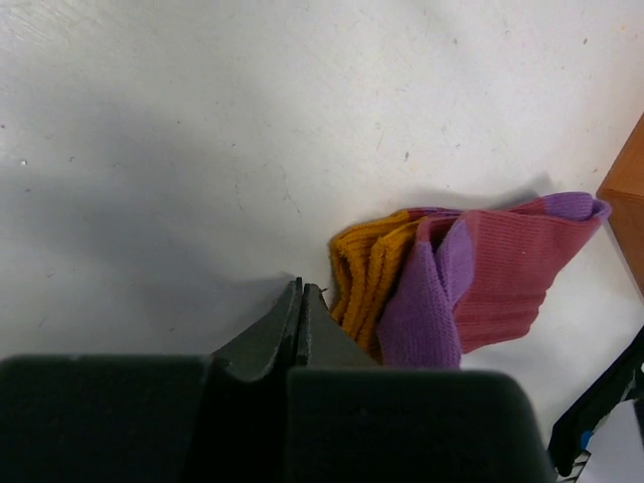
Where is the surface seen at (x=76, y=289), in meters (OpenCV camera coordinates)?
(-0.070, 0.013, 0.112)

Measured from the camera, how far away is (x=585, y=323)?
1.304 ft

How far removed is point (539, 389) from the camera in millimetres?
389

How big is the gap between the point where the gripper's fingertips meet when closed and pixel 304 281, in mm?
12

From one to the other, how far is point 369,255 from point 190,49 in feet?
0.30

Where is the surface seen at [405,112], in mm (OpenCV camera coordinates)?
(35, -54, 160)

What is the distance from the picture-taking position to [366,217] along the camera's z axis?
0.17m

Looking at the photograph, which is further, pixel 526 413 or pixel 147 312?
pixel 147 312

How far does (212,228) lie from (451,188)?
0.12 m

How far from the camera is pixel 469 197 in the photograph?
8.12 inches

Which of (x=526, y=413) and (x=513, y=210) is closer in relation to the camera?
(x=526, y=413)

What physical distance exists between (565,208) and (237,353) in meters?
0.21

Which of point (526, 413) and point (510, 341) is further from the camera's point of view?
point (510, 341)

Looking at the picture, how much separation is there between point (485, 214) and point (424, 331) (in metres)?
0.07

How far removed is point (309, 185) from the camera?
0.15m

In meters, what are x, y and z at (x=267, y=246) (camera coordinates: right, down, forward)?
(-0.020, 0.001, 0.145)

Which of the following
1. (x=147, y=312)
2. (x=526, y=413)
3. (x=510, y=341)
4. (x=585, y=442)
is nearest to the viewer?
(x=526, y=413)

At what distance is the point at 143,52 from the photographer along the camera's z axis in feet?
0.33

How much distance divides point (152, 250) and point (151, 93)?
4.6cm

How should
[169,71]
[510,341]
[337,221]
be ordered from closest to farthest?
[169,71]
[337,221]
[510,341]

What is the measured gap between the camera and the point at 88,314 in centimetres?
11.7

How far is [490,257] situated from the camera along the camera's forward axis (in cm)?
18.7

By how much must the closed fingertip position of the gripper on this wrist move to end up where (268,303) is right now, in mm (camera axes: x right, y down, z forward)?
(-15, 6, 5)

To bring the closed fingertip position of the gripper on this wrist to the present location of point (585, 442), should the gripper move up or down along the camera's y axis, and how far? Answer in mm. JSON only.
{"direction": "down", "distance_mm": 243}

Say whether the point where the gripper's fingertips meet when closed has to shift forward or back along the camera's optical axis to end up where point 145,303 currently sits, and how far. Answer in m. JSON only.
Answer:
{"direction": "back", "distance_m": 0.024}

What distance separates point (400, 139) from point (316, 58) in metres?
0.05

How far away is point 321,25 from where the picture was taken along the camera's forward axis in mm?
127
